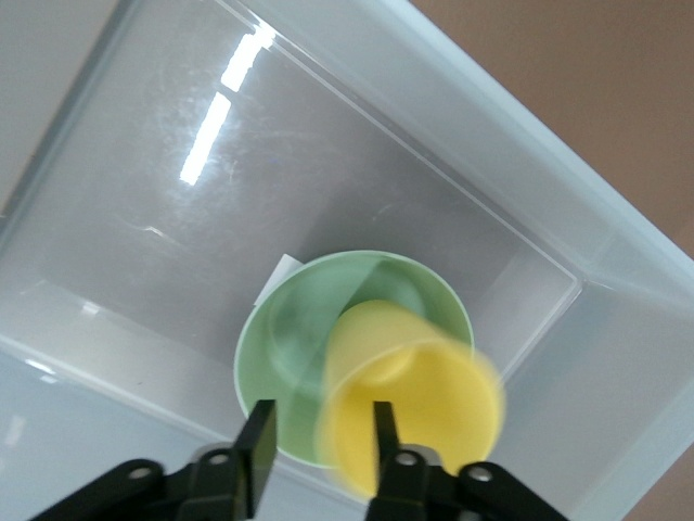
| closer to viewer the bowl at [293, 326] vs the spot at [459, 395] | The spot at [459, 395]. |
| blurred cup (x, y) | [434, 403] |
